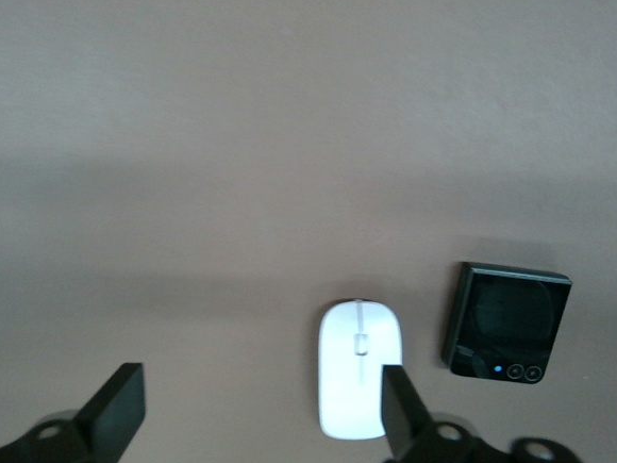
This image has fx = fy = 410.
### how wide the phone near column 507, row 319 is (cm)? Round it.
Around 7 cm across.

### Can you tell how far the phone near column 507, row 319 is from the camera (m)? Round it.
About 0.29 m from the camera.

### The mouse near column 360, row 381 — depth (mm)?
Around 287 mm.

